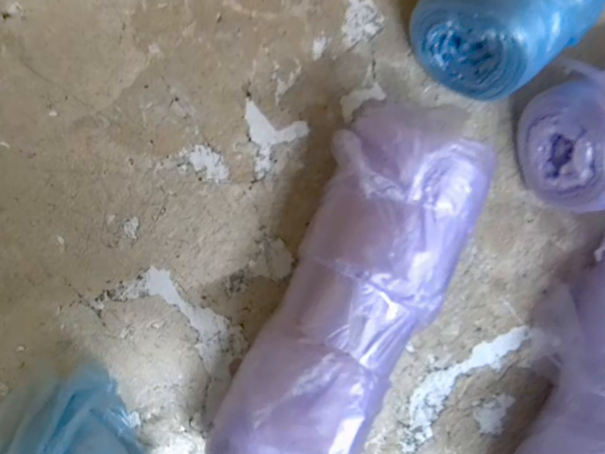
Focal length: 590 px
Query: From the camera, how far is point (442, 414) in centimetres?
Result: 21.4
Query: From the camera, how far is point (488, 167) in centimetres?
Result: 16.9
Query: From the camera, how far is point (4, 42) in centimetres?
Result: 14.6
Query: From the camera, how far is point (509, 82) in centimetres?
Result: 18.5
Query: From the camera, how far is point (7, 379) in centimetres?
Result: 15.1
